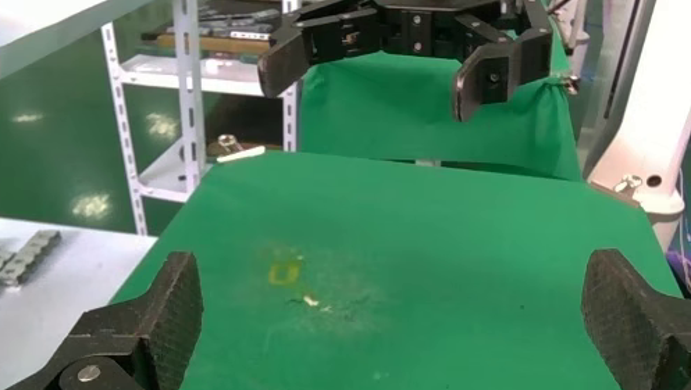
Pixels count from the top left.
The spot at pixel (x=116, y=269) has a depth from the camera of 78.9 cm.
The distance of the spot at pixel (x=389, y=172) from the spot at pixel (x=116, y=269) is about 38.5 cm.
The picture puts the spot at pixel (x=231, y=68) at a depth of 148.2 cm.
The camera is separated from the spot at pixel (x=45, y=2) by 52.9 cm.
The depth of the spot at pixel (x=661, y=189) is 164.4 cm.
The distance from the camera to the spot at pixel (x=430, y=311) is 59.2 cm.
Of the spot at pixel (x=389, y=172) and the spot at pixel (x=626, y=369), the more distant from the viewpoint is the spot at pixel (x=389, y=172).
